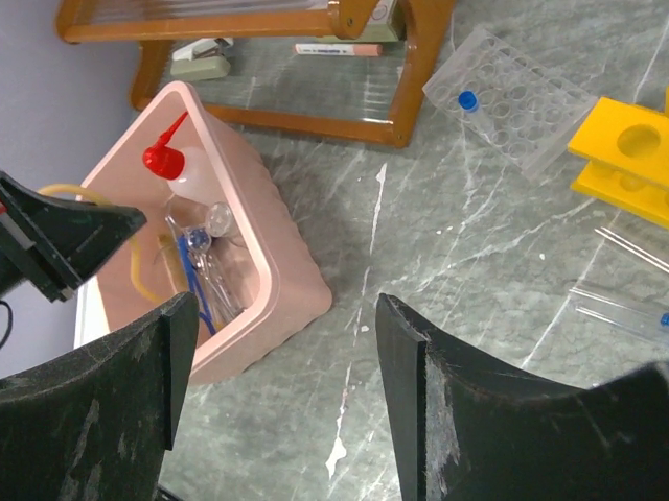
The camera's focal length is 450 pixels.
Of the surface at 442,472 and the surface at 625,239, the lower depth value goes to the surface at 442,472.
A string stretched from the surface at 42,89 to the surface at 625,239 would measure seventy-eight centimetres.
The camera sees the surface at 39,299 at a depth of sixty-nine centimetres.
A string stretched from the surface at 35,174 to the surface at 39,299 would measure twenty centimetres.
